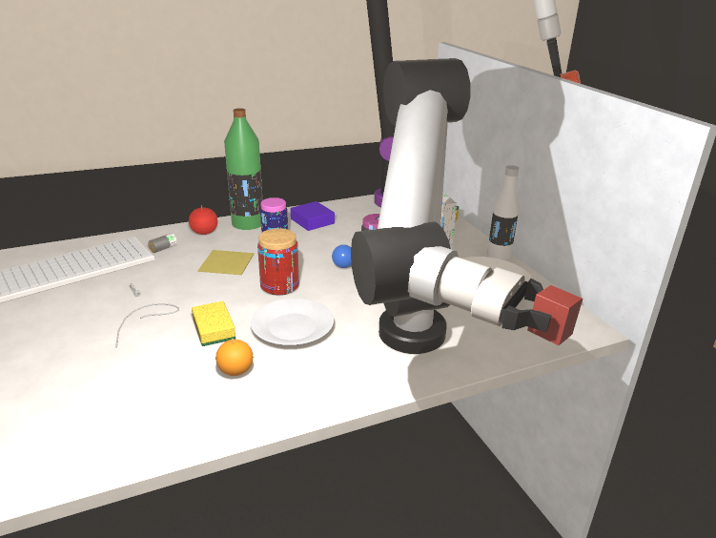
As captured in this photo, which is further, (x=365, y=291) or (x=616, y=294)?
(x=616, y=294)

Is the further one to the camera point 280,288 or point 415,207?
point 280,288

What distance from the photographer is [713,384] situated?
216.2cm

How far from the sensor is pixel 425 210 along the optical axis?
0.843 metres

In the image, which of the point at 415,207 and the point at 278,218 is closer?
the point at 415,207

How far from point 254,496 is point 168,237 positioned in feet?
2.521

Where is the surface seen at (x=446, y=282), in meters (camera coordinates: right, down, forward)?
(0.114, 0.018, 0.772)

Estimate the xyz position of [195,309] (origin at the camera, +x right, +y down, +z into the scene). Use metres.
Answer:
(-0.330, 0.082, 1.222)

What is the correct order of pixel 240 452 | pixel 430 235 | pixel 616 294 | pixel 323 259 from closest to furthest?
pixel 430 235, pixel 240 452, pixel 616 294, pixel 323 259

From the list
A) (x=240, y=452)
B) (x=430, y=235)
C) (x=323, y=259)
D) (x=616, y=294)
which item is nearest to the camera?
(x=430, y=235)

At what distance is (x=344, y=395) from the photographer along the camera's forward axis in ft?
3.450

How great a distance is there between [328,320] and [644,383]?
4.818 feet

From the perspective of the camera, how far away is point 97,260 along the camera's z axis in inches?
55.89

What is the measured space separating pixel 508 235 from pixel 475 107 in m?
0.386

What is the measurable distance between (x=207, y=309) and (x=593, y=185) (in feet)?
2.779

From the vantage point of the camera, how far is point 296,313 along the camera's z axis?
49.84 inches

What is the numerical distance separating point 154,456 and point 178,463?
42 millimetres

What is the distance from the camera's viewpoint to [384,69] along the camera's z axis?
1.586 metres

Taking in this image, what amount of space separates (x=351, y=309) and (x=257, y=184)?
1.609ft

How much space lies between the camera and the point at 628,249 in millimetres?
1217

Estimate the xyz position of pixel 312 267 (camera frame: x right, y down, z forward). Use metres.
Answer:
(-0.110, -0.003, 1.448)

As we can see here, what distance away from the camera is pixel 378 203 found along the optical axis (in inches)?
69.62

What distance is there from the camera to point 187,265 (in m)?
1.443
